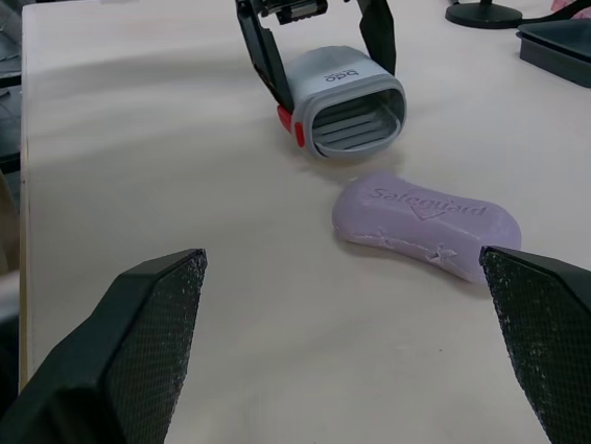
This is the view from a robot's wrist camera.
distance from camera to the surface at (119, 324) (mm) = 63
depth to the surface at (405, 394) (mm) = 135
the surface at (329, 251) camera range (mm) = 198
